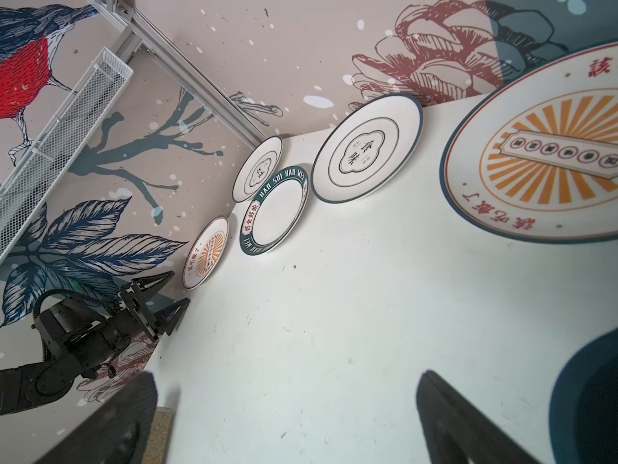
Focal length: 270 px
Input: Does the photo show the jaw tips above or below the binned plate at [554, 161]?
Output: Below.
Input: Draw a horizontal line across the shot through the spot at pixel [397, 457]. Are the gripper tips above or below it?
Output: Above.
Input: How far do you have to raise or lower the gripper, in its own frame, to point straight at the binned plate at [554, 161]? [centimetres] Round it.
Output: Up by 4 cm.
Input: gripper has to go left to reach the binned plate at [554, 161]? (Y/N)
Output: N.
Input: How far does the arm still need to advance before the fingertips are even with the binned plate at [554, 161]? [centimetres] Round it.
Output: Around 15 cm.
